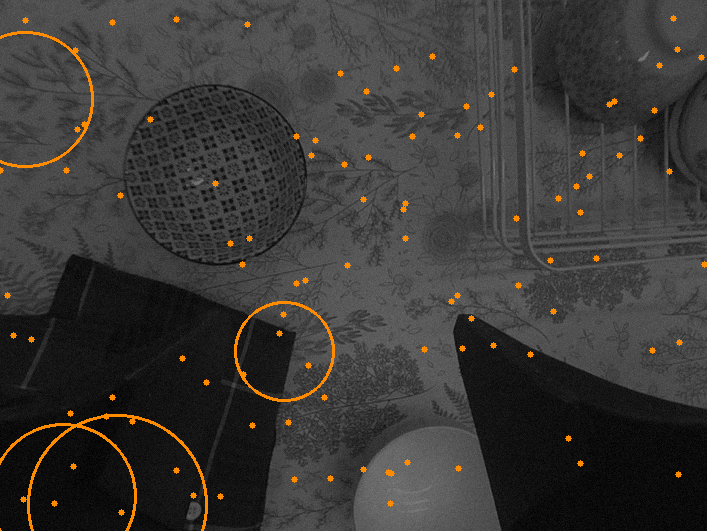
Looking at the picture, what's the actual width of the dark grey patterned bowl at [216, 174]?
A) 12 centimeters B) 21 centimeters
A
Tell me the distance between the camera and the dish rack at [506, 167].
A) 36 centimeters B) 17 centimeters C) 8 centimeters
A
